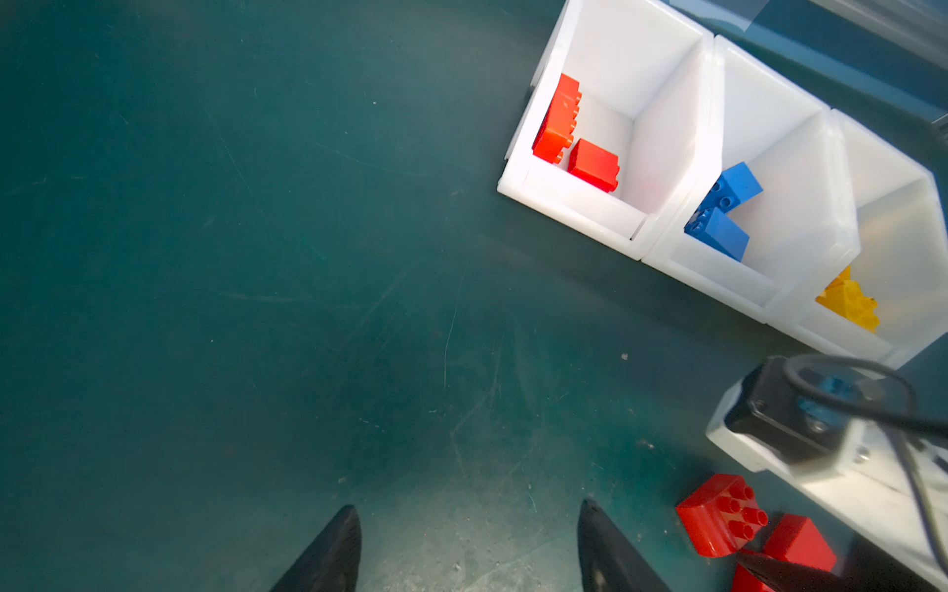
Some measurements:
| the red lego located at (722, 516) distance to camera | 21.1 cm. |
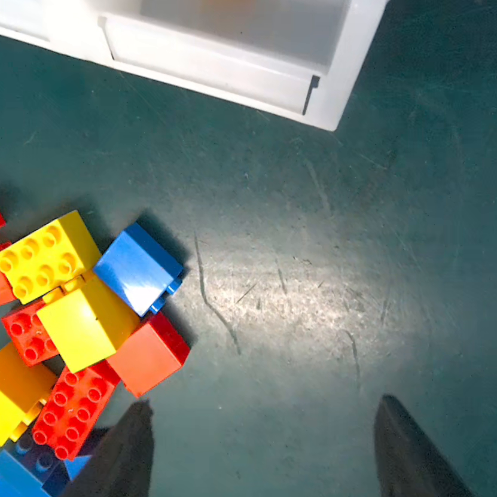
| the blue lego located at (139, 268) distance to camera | 22.6 cm. |
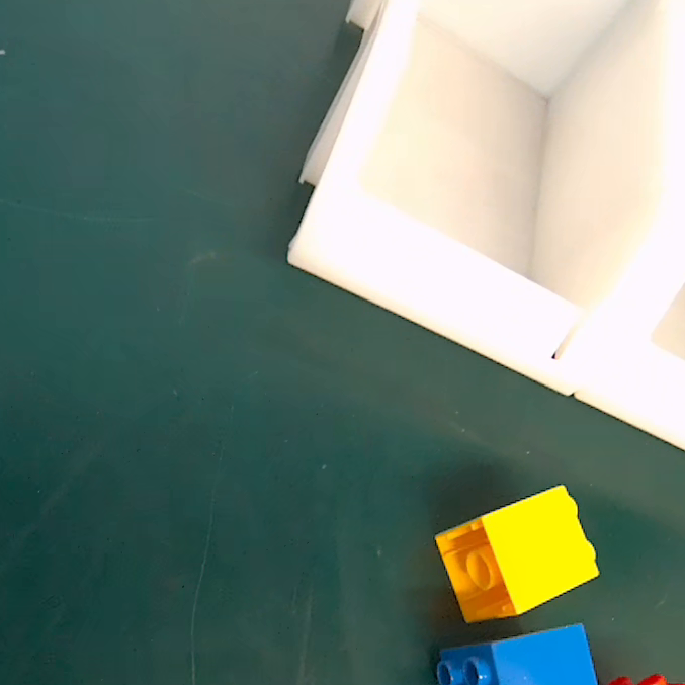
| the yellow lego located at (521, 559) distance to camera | 22.3 cm. |
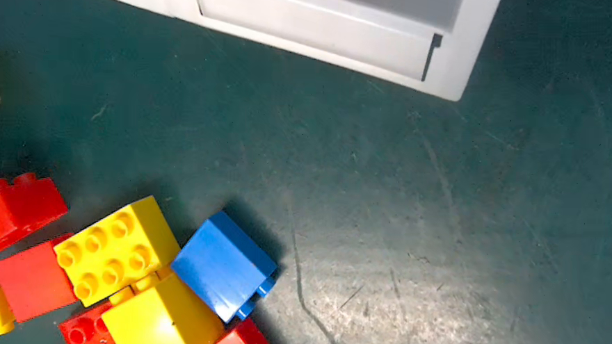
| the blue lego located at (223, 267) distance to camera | 22.2 cm. |
